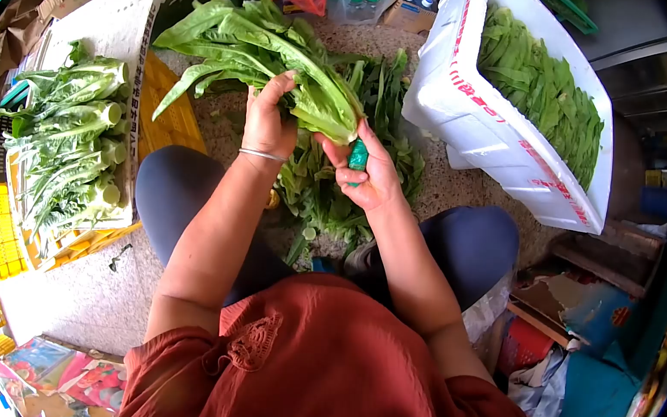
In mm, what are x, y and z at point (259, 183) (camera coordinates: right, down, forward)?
(-82, -28, 287)

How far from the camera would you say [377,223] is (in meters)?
0.356

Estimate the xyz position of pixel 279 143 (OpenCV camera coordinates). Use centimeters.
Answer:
(-6.2, -7.6, 29.5)

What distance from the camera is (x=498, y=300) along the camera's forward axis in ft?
2.516

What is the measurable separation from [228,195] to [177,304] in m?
0.133

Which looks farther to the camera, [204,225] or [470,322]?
[470,322]

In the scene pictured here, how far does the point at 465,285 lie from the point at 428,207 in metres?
0.480

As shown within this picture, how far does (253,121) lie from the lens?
26.6 cm

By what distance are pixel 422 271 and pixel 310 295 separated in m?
0.149

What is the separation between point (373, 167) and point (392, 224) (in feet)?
0.257

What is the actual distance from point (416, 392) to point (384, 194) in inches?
9.46

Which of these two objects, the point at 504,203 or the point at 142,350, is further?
the point at 504,203

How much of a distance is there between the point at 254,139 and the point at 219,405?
25.7 centimetres

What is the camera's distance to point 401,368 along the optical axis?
192mm

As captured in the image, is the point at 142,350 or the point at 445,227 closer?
the point at 142,350

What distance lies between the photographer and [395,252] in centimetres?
34.4

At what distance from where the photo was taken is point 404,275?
13.09 inches

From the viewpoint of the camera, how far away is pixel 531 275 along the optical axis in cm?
81.1

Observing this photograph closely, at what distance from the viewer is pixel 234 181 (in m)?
0.275

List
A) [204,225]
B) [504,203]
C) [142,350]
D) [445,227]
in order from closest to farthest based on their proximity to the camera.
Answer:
[142,350] < [204,225] < [445,227] < [504,203]

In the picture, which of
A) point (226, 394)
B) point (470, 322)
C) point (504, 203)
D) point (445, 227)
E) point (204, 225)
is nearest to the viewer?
point (226, 394)

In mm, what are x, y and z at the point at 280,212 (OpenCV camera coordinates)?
(-144, 10, 708)

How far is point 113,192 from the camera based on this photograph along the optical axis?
294mm
